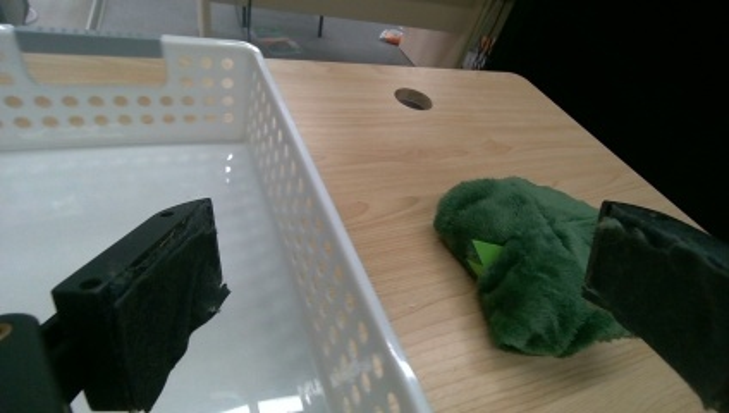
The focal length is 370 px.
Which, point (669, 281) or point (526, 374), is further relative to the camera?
point (526, 374)

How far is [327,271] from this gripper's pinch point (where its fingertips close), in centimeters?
8.1

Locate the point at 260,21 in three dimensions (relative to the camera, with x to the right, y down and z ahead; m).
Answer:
(-0.577, -1.024, 2.054)

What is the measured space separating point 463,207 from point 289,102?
21.7cm

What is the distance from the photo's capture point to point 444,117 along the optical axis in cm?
44.8

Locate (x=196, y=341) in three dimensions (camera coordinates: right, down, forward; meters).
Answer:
(-0.092, 0.073, 0.203)

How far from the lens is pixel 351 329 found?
0.17m

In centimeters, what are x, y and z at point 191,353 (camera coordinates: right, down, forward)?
(-9.2, 7.8, 19.8)

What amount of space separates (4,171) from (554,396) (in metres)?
0.39

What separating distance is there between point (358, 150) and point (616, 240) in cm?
29.2

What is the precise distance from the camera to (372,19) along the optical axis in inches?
60.28

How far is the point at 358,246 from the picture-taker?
27.9 centimetres

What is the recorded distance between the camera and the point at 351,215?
0.981 ft

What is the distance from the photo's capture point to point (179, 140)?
304mm

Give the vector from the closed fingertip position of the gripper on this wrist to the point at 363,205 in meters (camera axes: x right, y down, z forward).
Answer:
(-0.010, -0.008, 0.196)

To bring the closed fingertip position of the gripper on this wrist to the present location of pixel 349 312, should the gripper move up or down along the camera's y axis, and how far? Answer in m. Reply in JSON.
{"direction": "down", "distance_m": 0.040}

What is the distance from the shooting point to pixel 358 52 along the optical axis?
6.872 feet

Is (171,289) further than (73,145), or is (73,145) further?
(73,145)

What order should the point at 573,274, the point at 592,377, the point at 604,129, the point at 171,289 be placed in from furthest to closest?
the point at 604,129, the point at 592,377, the point at 573,274, the point at 171,289

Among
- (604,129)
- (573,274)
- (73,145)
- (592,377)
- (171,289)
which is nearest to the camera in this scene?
(171,289)

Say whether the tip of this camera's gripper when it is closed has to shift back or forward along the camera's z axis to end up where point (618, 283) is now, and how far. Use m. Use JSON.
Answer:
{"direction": "back", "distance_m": 0.032}

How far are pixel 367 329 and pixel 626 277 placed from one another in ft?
0.32

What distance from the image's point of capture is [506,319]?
233 mm

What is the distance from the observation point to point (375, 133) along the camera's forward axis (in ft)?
1.28

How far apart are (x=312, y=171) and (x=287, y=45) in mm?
1955

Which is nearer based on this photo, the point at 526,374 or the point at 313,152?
the point at 526,374

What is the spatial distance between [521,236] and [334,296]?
0.463 feet
